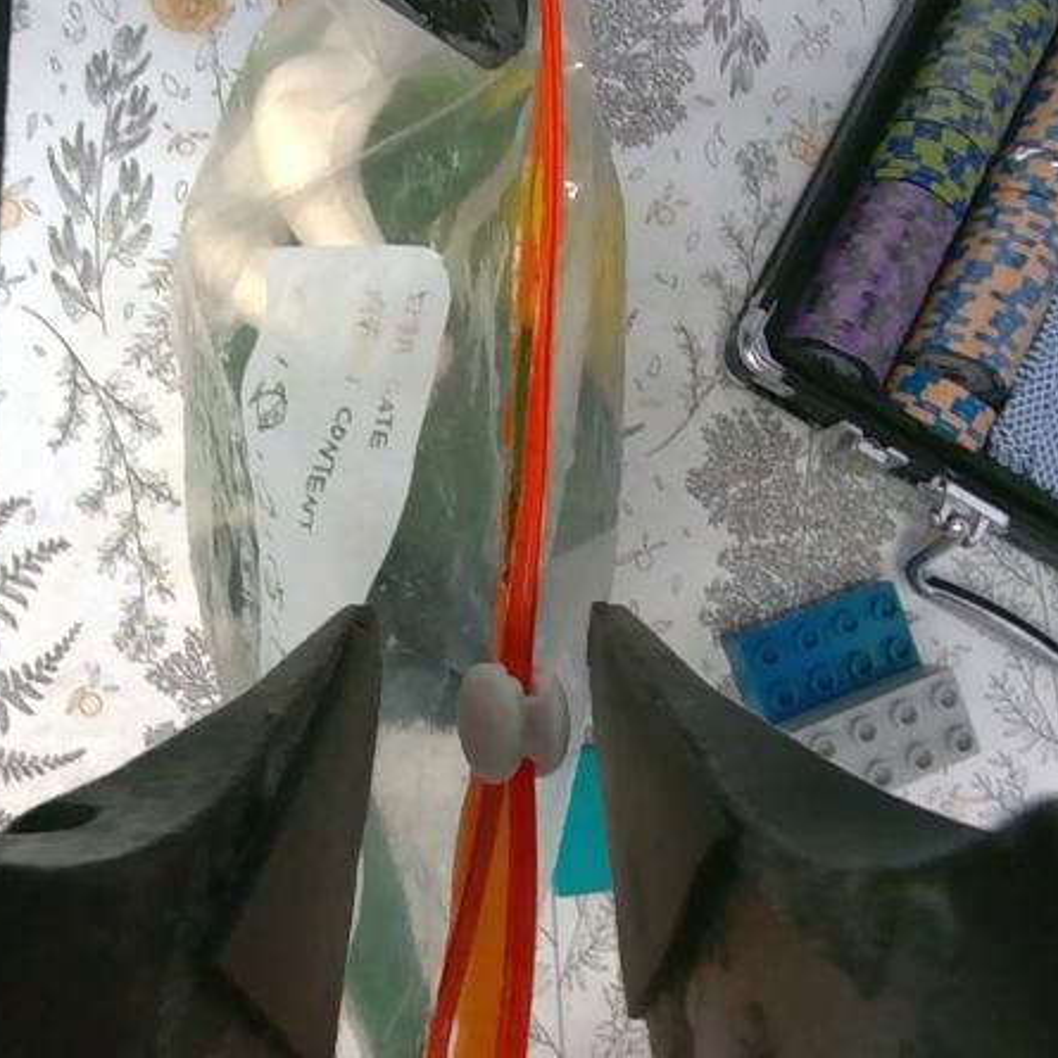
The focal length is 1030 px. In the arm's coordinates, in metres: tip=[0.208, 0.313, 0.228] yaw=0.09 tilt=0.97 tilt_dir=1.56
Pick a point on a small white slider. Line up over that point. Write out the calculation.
Small white slider: pixel (509, 723)
Going straight down, the gripper lands at: (482, 625)
Error right in the image ≈ 0.003 m
Error up in the image ≈ -0.013 m
Image right, in the arm's axes = (cos(yaw), sin(yaw)) = (cos(0.09), sin(0.09)) = (0.996, 0.090)
Image up, in the arm's axes = (-sin(yaw), cos(yaw)) = (-0.090, 0.996)
Move = error right × image right + error up × image up = 0.003 × (0.996, 0.090) + (-0.013) × (-0.090, 0.996) = (0.004, -0.013) m
New position = tip + move = (0.208, 0.313) + (0.004, -0.013) = (0.212, 0.300) m
Distance to move = √(0.004² + (-0.013)²) = 0.014 m
Lined up to begin with (within 0.02 m)? 0.014 < 0.02, so yes
